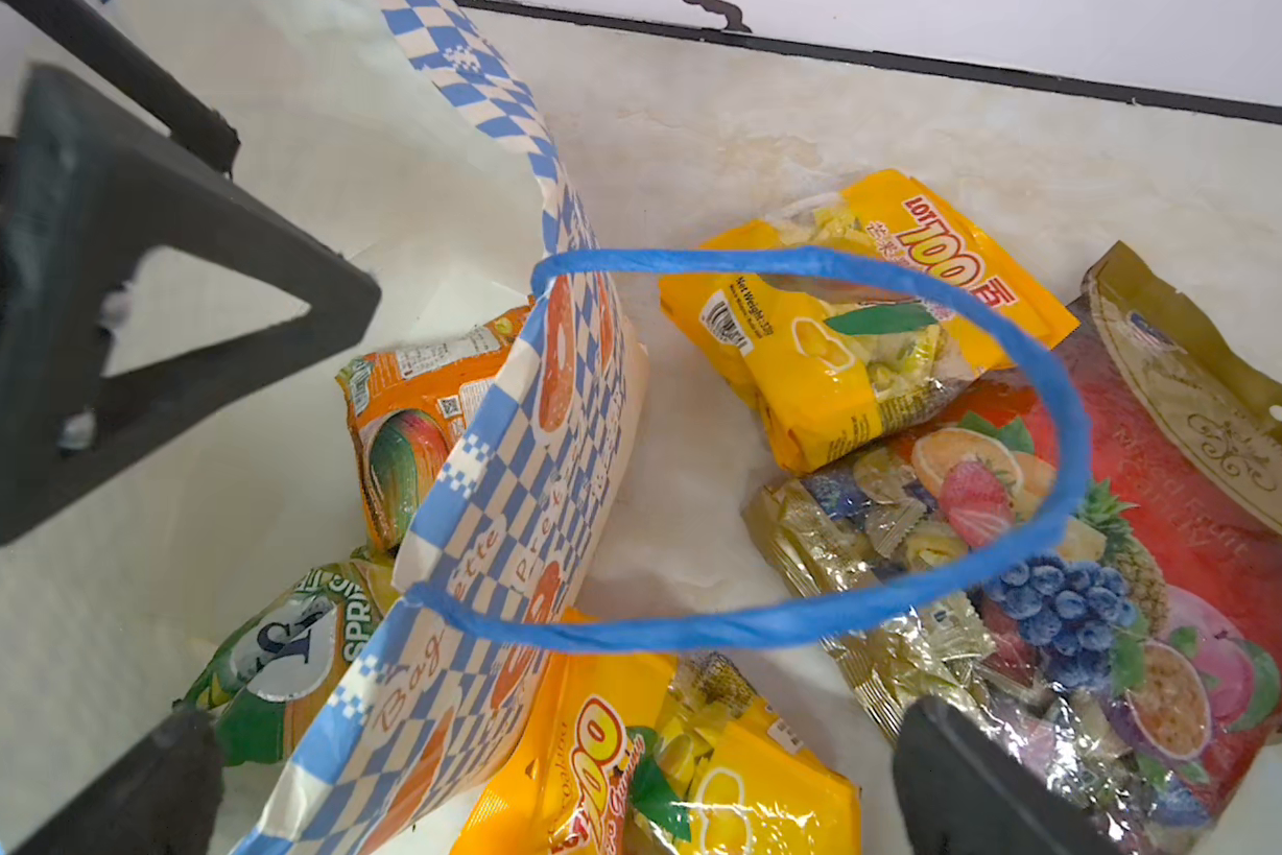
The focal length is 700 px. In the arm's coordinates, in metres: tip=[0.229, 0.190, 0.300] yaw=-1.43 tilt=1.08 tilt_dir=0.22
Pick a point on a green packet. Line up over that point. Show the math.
Green packet: pixel (274, 672)
Going straight down, the gripper lands at: (626, 816)
Gap right in the picture ≈ -0.135 m
Gap up in the picture ≈ 0.046 m
Picture right, in the arm's axes = (cos(yaw), sin(yaw)) = (cos(-1.43), sin(-1.43)) = (0.140, -0.990)
Picture up, in the arm's axes = (-sin(yaw), cos(yaw)) = (0.990, 0.140)
Move = gap right · picture right + gap up · picture up = -0.135 · (0.140, -0.990) + 0.046 · (0.990, 0.140) = (0.027, 0.140) m
Goal = tip + move = (0.229, 0.190) + (0.027, 0.140) = (0.256, 0.330) m
Length of the move = √(0.027² + 0.140²) = 0.143 m
Lined up to begin with (within 0.02 m)? 0.143 ≥ 0.02, so no
